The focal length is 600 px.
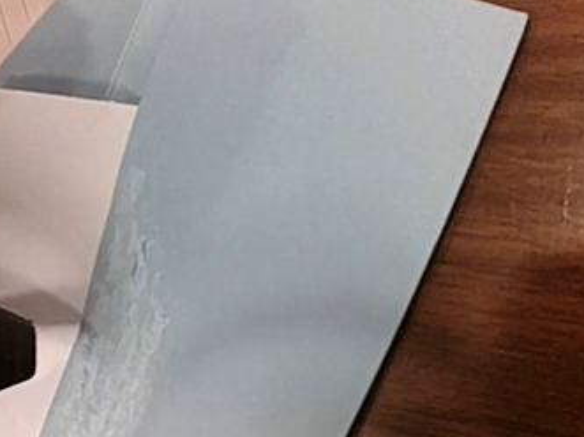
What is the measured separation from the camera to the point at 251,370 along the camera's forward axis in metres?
0.129

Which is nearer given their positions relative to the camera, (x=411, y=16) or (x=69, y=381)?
(x=411, y=16)

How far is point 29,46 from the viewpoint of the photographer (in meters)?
0.183

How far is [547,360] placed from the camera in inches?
3.86

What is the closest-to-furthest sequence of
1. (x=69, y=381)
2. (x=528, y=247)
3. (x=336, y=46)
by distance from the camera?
(x=528, y=247) → (x=336, y=46) → (x=69, y=381)

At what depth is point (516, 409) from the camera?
0.099 metres

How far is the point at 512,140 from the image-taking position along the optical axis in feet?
0.351

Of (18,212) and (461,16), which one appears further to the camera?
(18,212)

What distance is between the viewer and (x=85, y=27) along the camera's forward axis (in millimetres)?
174

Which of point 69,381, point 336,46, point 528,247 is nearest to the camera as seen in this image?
point 528,247

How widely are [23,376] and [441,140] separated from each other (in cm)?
11.1

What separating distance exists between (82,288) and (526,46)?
129 mm

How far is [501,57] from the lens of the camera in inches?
4.32

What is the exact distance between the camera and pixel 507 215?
0.106 meters

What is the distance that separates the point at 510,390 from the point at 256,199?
6.8 cm

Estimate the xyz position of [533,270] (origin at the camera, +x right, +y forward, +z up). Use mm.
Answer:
(44, 102, -9)

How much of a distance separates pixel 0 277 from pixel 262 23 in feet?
0.351

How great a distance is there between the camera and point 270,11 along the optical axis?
0.463ft

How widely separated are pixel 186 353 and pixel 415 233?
0.063 m

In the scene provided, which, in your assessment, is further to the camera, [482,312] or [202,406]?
[202,406]

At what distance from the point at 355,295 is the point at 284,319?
0.017 meters

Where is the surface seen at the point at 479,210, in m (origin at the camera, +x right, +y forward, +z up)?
(0.035, 0.109, 0.002)

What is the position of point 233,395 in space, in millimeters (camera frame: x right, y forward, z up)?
(-13, 131, -40)
